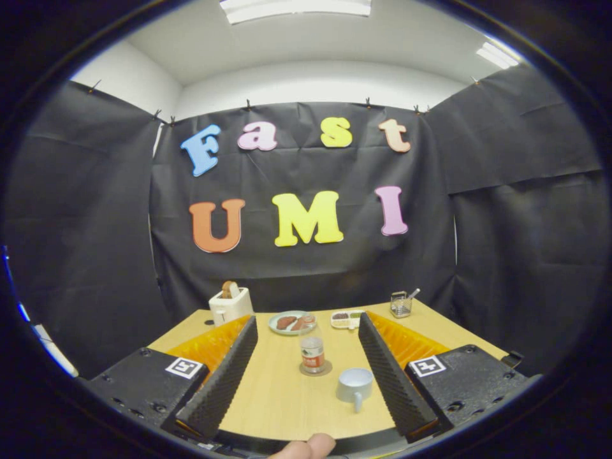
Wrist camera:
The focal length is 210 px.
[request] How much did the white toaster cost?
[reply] The photo doesn't show what the toaster cost, so I can't tell.
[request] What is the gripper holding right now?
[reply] Nothing, its jaws are open
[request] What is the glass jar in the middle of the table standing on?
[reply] A round coaster
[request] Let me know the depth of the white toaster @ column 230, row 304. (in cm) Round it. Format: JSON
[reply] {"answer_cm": 70}
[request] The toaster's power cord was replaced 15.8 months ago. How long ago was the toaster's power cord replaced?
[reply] It was replaced 15.8 months ago.
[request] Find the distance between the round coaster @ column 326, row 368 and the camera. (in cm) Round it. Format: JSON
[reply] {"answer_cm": 45}
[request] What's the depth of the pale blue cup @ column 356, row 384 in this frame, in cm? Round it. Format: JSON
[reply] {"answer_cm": 29}
